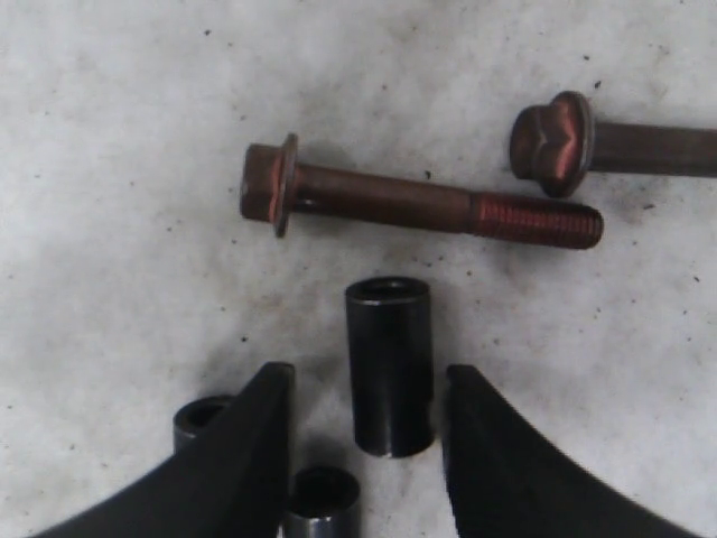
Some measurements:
What distance separates the spot at (613, 386) from the camera? I need it in cm. -> It's roughly 12.8 centimeters from the lens.
Is the spot at (214, 39) farther from the camera than the spot at (202, 501)? Return a boolean. -> true
how far is the spot at (92, 439) from the spot at (632, 120) in real life
I need it in cm. -> I'd say 13.6 centimeters.
What's the depth to the spot at (524, 21)? I need it in cm. -> Around 11.1 centimeters.
Give me the direct distance from the spot at (477, 86) to the spot at (613, 386). I need it in cm. -> 7.5 centimeters
What's the distance between the spot at (214, 39) and the spot at (202, 501)? I need it in cm. -> Roughly 8.3 centimeters.
Tell me the distance from the camera to the spot at (92, 439). I need it in cm. -> The spot at (92, 439) sits about 12.6 centimeters away.
